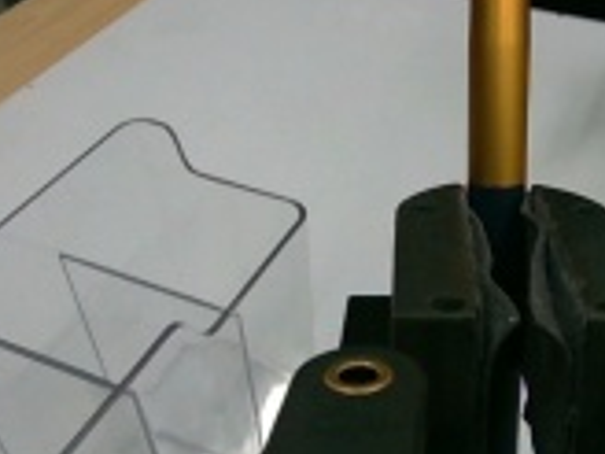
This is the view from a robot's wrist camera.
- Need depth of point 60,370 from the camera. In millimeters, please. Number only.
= 193
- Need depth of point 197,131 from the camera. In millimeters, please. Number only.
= 441
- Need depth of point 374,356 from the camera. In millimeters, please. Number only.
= 79
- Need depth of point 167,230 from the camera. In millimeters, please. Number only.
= 271
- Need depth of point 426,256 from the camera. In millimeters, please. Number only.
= 95
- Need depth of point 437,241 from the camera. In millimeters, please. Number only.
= 99
